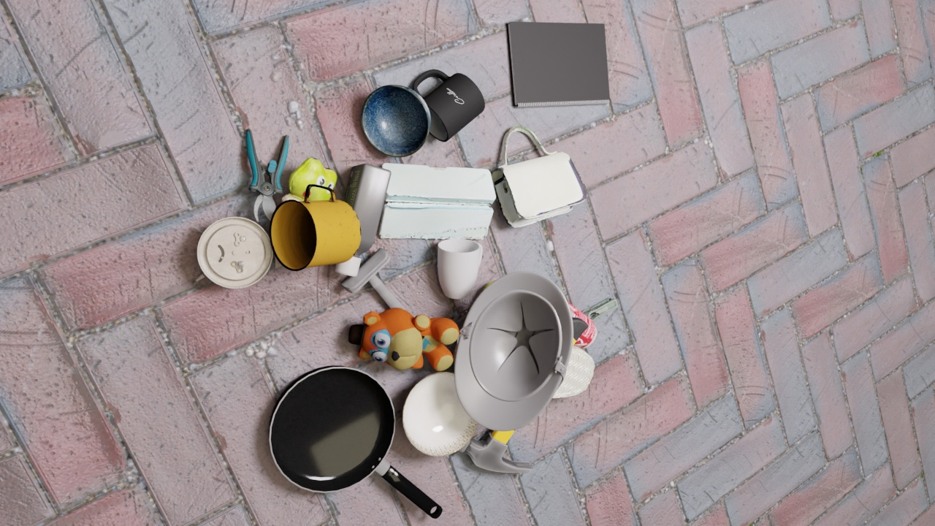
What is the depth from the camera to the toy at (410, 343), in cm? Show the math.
Opposite edges: (348, 332), (453, 354)
True size across the line of sight ~ 17.5 cm
Apparent size = sqrt((453 - 348)**2 + (354 - 332)**2) = 107 px
Focal length ~ 670 px
Depth = focal length * true size / apparent size = 670 * 17.5 / 107 = 109.6 cm
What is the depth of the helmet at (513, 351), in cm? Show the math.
Opposite edges: (515, 271), (515, 429)
True size across the line of sight ~ 26.7 cm
Apparent size = 429 - 271 = 158 px
Depth = focal length * true size / apparent size = 670 * 26.7 / 158 = 113.2 cm
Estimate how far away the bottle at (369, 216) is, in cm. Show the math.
Opposite edges: (373, 165), (347, 276)
True size across the line of sight ~ 17.9 cm
Apparent size = sqrt((373 - 347)**2 + (276 - 165)**2) = 114 px
Depth = focal length * true size / apparent size = 670 * 17.9 / 114 = 105.2 cm
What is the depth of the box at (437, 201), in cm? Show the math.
Opposite edges: (384, 203), (493, 209)
True size across the line of sight ~ 18.5 cm
Apparent size = sqrt((493 - 384)**2 + (209 - 203)**2) = 109 px
Depth = focal length * true size / apparent size = 670 * 18.5 / 109 = 113.7 cm
